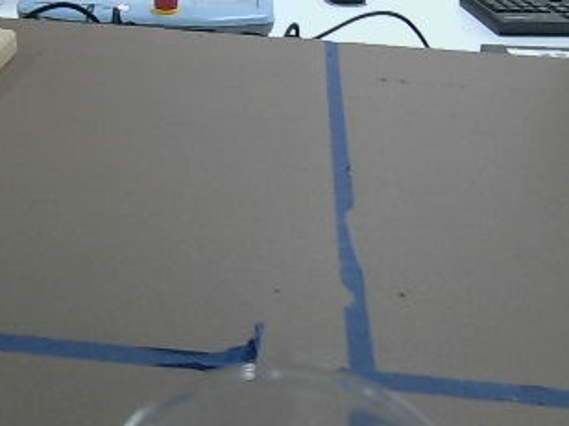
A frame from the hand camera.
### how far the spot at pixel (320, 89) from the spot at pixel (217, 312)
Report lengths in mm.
approximately 269 mm

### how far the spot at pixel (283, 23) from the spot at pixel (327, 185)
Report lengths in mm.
approximately 621 mm

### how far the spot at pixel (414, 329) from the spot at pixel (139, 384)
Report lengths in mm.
approximately 119 mm

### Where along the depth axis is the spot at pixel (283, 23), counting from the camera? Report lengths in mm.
approximately 1050 mm

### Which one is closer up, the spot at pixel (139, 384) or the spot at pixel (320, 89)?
the spot at pixel (139, 384)

